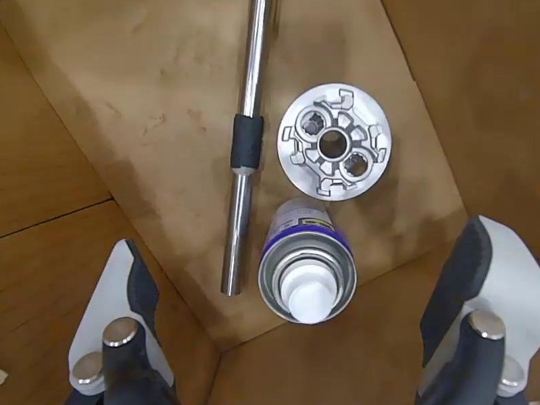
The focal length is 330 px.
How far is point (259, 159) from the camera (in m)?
0.223
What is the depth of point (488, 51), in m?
0.131
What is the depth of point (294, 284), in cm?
14.5
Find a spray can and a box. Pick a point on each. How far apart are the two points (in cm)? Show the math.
Spray can: pixel (307, 277), depth: about 14.5 cm
Box: pixel (69, 2), depth: about 19.4 cm
Gap across the image: about 21.9 cm
Depth gap = 19.4 - 14.5 = 4.9 cm
Straight-line distance = sqrt(gap across the image^2 + depth gap^2) = sqrt(21.9^2 + 4.9^2) = 22.4 cm
